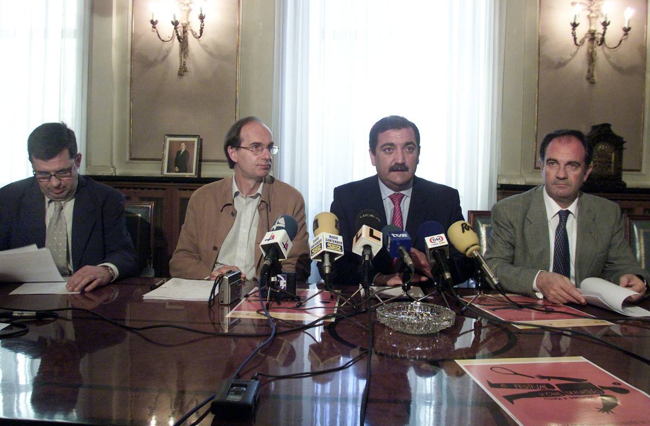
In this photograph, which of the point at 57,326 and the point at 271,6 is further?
the point at 271,6

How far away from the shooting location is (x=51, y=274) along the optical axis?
164 centimetres

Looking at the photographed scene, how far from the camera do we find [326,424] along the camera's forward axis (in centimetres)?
68

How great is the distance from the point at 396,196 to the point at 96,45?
3231 mm

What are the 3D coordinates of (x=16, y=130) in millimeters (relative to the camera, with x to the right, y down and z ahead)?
(-2798, -752, 4047)

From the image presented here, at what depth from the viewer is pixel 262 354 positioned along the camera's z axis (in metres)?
0.95

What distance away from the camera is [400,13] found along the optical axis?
3822 mm

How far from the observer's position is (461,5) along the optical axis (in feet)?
12.4

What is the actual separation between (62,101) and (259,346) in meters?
3.95

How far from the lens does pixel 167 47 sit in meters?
3.94

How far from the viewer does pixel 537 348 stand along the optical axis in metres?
1.01

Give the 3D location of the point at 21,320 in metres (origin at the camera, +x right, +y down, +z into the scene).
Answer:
(-0.80, 0.28, 1.19)

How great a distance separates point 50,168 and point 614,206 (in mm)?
2444

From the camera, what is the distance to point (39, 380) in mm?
814

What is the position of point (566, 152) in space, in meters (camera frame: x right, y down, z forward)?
(1.03, -0.26, 1.91)

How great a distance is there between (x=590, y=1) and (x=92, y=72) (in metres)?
4.40

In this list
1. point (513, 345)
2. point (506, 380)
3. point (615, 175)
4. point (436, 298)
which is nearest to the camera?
point (506, 380)

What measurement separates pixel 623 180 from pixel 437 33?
6.75 feet

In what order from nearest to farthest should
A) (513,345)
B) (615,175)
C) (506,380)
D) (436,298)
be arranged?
(506,380) → (513,345) → (436,298) → (615,175)

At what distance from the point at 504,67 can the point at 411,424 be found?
3825 millimetres

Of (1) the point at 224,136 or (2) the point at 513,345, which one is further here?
(1) the point at 224,136

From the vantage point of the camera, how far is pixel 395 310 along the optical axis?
124 cm

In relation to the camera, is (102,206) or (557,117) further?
(557,117)
